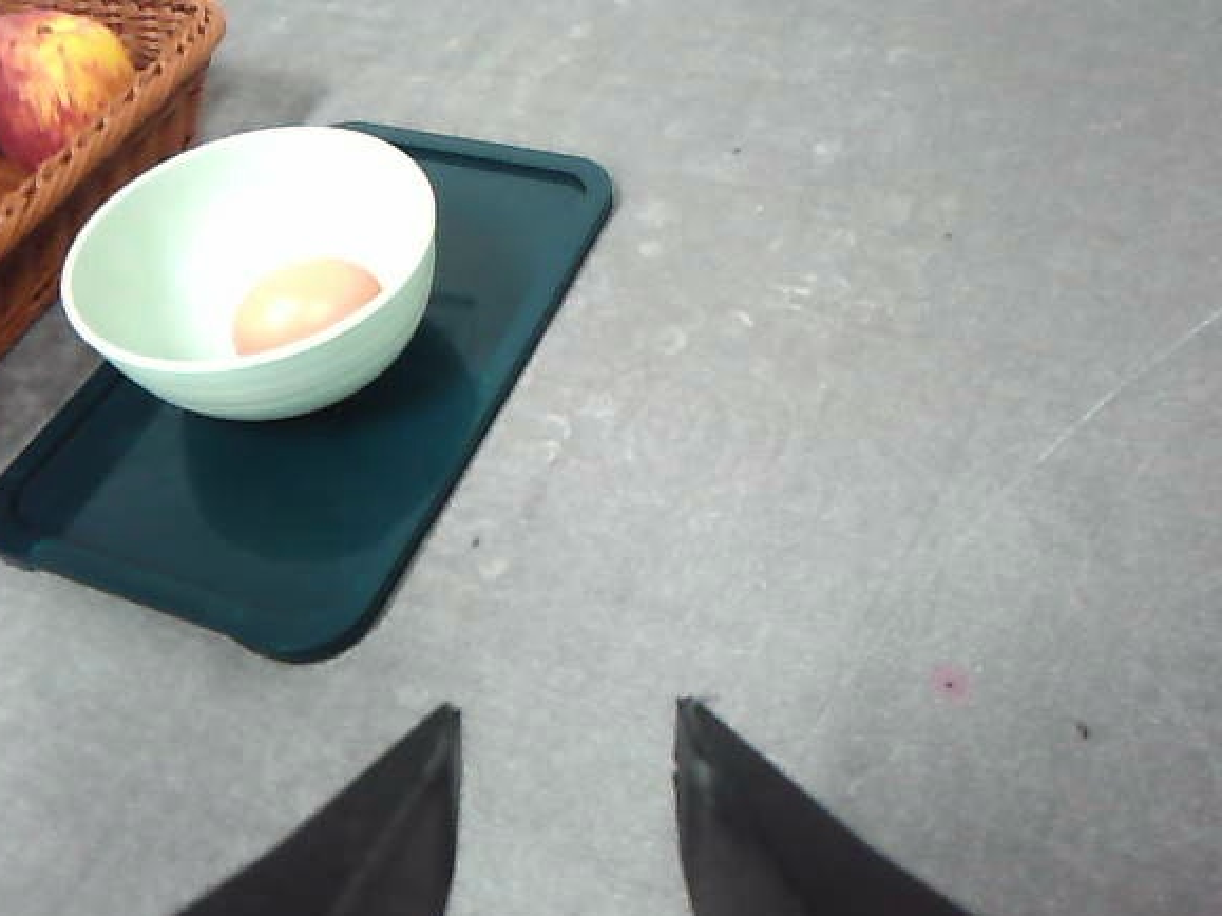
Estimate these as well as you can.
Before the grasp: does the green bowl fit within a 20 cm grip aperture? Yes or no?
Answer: Yes
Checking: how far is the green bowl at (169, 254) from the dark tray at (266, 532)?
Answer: 12.7 cm
